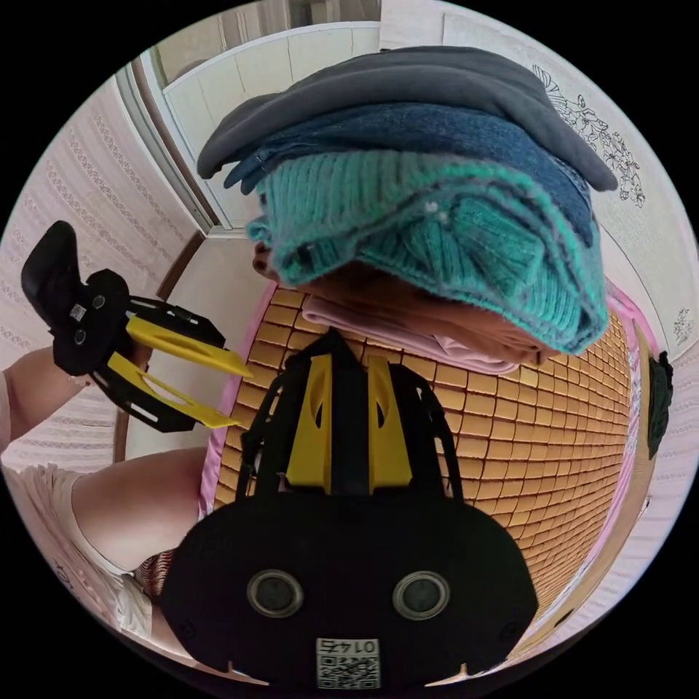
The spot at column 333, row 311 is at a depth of 0.17 metres.
